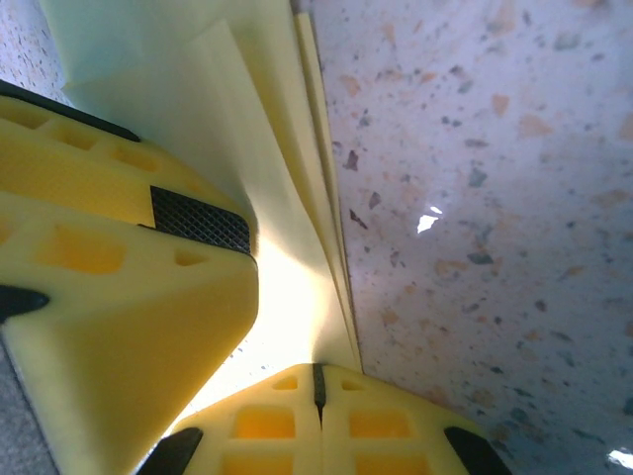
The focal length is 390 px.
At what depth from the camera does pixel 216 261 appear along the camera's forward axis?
6.5 centimetres

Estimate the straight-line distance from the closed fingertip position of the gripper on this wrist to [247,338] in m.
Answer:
0.030

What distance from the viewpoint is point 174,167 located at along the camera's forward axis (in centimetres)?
8.9

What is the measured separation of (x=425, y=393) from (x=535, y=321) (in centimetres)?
2.9

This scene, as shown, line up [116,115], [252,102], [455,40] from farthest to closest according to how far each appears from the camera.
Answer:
[116,115], [252,102], [455,40]

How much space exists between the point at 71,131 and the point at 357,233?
66 millimetres

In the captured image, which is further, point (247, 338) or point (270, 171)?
point (247, 338)

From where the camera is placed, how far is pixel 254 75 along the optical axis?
0.215ft

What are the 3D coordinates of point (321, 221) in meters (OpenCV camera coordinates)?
(0.001, -0.004, 0.070)

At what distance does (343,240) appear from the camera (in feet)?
0.232

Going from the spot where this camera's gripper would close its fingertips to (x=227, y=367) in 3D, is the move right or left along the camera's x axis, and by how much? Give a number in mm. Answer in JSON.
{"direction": "left", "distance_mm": 32}

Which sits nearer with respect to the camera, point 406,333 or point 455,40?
point 455,40

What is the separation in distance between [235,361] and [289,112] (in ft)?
0.288

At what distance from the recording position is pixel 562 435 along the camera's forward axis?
5.8 cm

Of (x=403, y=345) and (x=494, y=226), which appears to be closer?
(x=494, y=226)

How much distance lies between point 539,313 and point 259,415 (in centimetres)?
4.9

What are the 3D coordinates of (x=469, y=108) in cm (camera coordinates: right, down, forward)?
(1.9, -1.6, 4.7)

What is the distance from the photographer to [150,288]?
0.051 meters

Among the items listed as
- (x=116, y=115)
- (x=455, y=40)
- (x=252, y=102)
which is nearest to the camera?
(x=455, y=40)

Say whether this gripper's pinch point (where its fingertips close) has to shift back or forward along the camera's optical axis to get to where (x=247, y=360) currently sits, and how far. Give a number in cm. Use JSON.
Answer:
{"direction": "forward", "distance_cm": 2.6}

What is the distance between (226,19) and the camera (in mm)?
65

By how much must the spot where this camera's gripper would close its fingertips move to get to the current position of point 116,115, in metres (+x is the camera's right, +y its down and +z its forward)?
(-0.056, -0.069, 0.011)

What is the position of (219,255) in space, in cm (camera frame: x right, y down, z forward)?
(-1.7, 0.2, 6.7)

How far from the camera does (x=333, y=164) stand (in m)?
0.065

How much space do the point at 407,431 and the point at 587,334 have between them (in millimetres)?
33

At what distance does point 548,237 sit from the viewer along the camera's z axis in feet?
0.156
